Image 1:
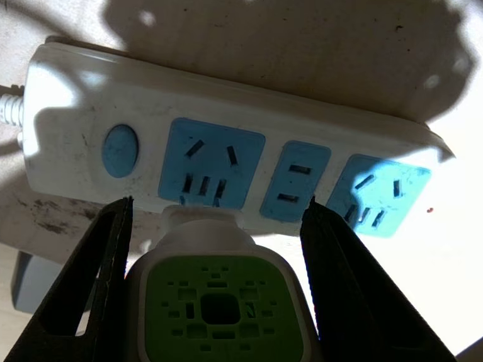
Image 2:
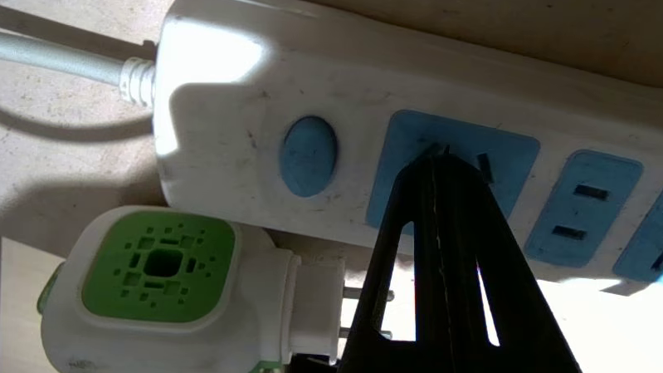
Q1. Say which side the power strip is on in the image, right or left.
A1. Right

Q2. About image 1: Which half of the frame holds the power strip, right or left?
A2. Left

